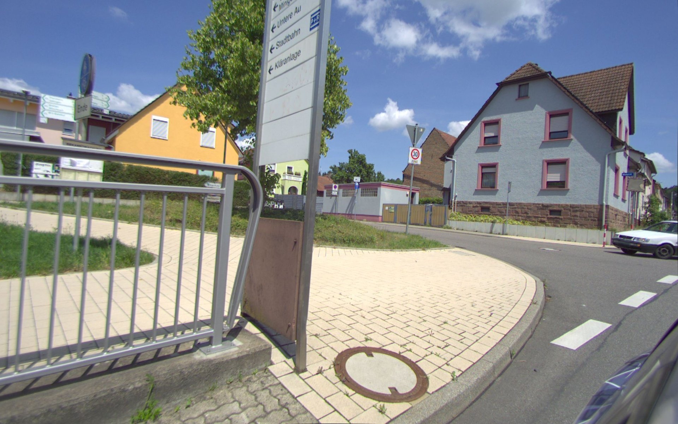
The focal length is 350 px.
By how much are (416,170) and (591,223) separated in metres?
21.6

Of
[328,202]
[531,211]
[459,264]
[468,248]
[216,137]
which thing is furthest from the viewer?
[328,202]

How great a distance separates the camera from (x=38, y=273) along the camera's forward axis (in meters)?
4.66

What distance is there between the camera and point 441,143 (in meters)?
37.5

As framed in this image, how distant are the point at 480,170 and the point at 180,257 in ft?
74.4

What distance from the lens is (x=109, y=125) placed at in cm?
2678

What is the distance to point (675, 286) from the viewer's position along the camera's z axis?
7.03 m

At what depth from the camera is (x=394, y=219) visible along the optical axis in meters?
28.6

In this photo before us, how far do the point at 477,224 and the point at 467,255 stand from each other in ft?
45.8

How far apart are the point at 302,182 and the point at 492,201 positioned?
34510 mm

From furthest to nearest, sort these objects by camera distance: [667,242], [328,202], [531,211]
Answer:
[328,202] → [531,211] → [667,242]

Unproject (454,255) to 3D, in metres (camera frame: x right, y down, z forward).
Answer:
(3.34, 1.28, 9.77)

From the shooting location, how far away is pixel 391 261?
7681 millimetres

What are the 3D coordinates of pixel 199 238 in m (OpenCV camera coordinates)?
(-3.23, 0.70, 8.39)

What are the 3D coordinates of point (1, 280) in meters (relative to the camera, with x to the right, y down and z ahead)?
(-4.06, 0.85, 4.29)

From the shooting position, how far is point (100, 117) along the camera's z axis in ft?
85.4

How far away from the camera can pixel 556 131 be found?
2462 cm

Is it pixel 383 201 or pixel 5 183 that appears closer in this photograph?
pixel 5 183

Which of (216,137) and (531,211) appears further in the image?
(216,137)

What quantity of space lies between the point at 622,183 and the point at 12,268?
1075 inches

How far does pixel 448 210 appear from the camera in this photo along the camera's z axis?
24.6 m

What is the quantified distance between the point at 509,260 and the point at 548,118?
49.0ft

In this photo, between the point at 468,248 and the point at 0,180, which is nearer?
the point at 0,180
